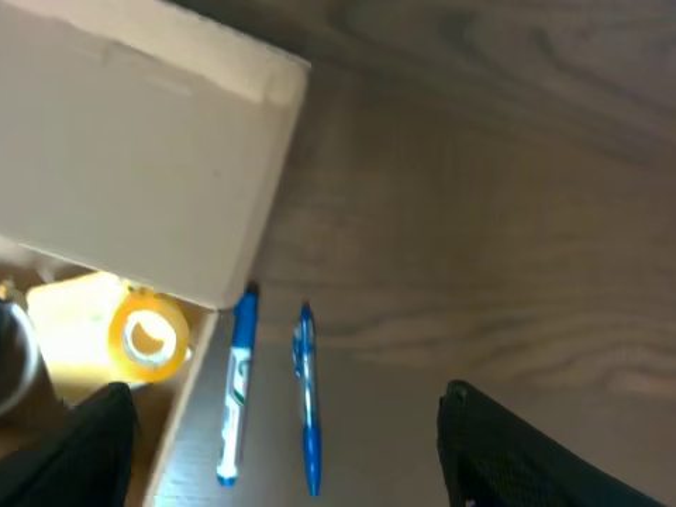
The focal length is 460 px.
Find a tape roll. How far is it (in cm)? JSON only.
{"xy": [149, 326], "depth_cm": 29.7}
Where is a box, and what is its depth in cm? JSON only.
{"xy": [78, 138], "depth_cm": 24.6}
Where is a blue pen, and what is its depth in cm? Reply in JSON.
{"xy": [303, 344], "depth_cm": 34.2}
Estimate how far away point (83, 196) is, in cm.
24.0
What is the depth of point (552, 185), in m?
0.375
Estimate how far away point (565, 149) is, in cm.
37.6
